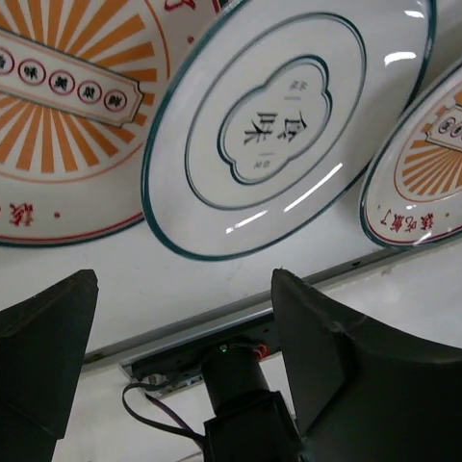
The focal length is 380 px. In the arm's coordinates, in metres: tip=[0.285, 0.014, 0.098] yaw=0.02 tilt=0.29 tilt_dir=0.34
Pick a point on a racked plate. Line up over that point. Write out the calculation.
Racked plate: pixel (277, 111)
Going straight down, the gripper lands at: (142, 156)
Offset right in the image: about 0.080 m
Offset up in the image: about 0.013 m
Image right, in the arm's axes = (cos(yaw), sin(yaw)) = (cos(0.02), sin(0.02)) = (1.000, 0.020)
Image up, in the arm's axes = (-sin(yaw), cos(yaw)) = (-0.020, 1.000)
Move = offset right * image right + offset up * image up = 0.080 * (1.000, 0.020) + 0.013 * (-0.020, 1.000) = (0.080, 0.015) m
New position = tip + move = (0.285, 0.014) + (0.080, 0.015) = (0.365, 0.029) m
Length of the move = sqrt(0.080^2 + 0.015^2) = 0.081 m
Lined up before moving (within 0.02 m)? 0.081 >= 0.02, so no
